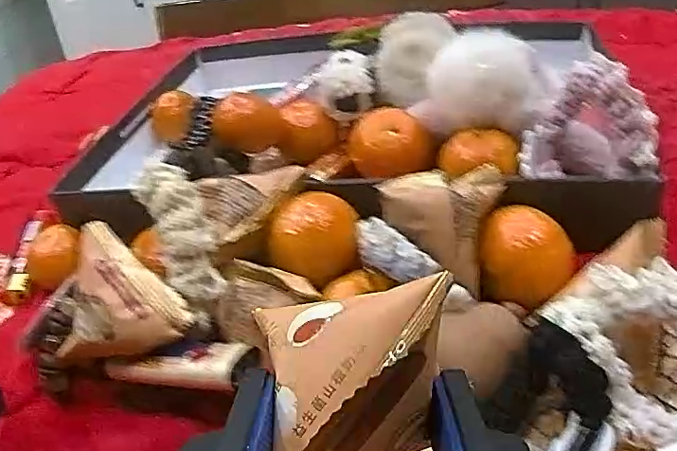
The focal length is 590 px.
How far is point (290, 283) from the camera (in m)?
0.195
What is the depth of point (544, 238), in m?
0.210
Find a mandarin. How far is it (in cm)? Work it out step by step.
Pixel: (525, 249)
Edge pixels: (527, 207), (527, 309)
Span in the image = 309 - 207 = 102 px
Real span: about 3.9 cm
Distance = focal length * real span / span in the image = 590 * 3.9 / 102 = 22.6 cm
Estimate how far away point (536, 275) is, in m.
0.209
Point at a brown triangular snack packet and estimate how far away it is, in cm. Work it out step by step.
Pixel: (436, 211)
Edge pixels: (382, 204), (478, 228)
Span in the image = sqrt((478 - 382)^2 + (228 - 204)^2) = 99 px
Real span: about 3.8 cm
Distance = focal length * real span / span in the image = 590 * 3.8 / 99 = 22.6 cm
